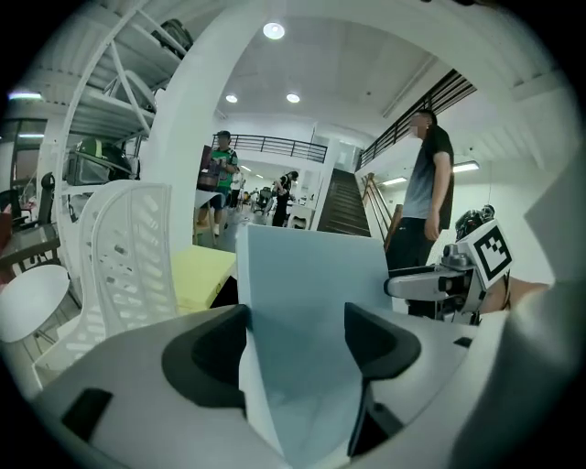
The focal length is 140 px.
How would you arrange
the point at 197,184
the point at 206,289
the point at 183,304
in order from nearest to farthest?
the point at 183,304 < the point at 206,289 < the point at 197,184

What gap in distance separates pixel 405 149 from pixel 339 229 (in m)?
2.394

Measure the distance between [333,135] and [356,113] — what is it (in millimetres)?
1426

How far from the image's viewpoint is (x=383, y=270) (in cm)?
14.1

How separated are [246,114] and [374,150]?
619.2 cm

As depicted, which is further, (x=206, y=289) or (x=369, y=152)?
(x=369, y=152)

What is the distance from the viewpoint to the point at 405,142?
7.204ft

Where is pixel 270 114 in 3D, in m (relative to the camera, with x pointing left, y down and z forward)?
(1.187, -5.837, 5.298)

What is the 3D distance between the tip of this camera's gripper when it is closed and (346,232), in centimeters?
315.2

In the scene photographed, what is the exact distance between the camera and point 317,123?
5320mm

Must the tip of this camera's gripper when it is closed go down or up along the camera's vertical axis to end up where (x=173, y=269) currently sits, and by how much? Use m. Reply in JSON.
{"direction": "down", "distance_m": 0.056}

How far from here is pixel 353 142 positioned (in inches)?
213.36

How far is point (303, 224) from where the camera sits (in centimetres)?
273.6

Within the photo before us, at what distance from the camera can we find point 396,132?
268.3 cm

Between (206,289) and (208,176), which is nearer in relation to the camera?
(206,289)

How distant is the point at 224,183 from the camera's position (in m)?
1.844

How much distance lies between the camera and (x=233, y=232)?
259.0 cm

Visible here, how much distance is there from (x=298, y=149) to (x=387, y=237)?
5.449m

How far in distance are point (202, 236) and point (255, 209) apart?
4.011m

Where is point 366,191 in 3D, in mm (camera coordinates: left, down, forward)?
(-2271, -1404, 4015)

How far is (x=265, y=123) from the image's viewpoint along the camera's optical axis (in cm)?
548.2

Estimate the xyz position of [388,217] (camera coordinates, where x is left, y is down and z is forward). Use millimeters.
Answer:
(-2017, -397, 2652)

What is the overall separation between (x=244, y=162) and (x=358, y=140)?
5.585 metres

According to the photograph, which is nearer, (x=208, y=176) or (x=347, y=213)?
(x=208, y=176)

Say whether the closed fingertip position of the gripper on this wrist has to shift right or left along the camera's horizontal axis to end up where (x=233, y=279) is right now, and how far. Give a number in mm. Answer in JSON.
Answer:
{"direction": "left", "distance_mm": 235}

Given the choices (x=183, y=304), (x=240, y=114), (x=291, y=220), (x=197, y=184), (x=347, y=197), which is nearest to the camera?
(x=183, y=304)

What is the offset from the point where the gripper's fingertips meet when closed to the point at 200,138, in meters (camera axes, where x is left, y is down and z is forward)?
(0.545, -0.607, 0.490)
